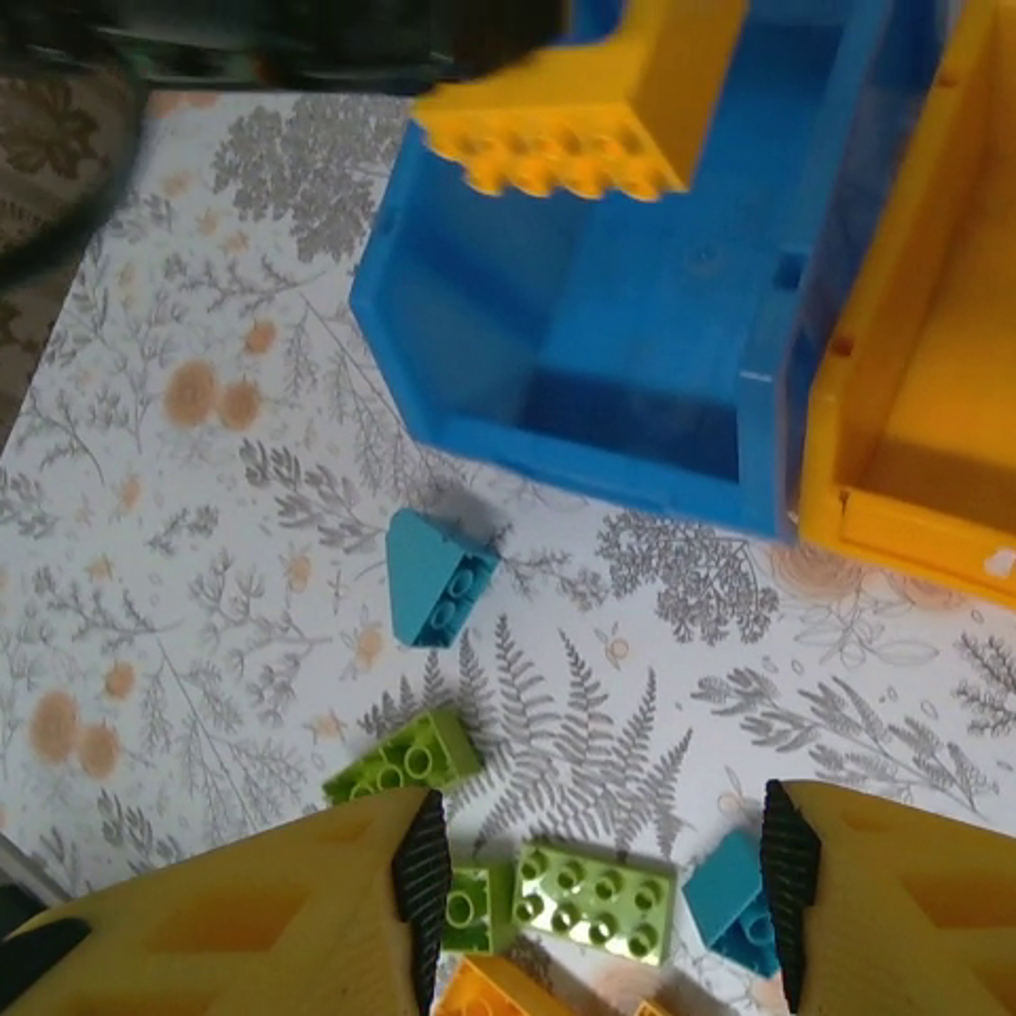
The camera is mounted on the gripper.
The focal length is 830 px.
1. Relative to where the orange-yellow brick @ <610, 115> is, is the small blue brick @ <441, 570> farther from the lens or closer to it?
farther
2. In the photo, compared with the small blue brick @ <441, 570>, is the orange-yellow brick @ <610, 115> down or up?
up
3. If the robot picked up the small blue brick @ <441, 570>, which horizontal direction would it need to carry it to reach the orange-yellow brick @ <610, 115>?
right
4. Is the small blue brick @ <441, 570> narrow enough for the fingers, given they open to 2 cm? Reply YES or NO.
NO
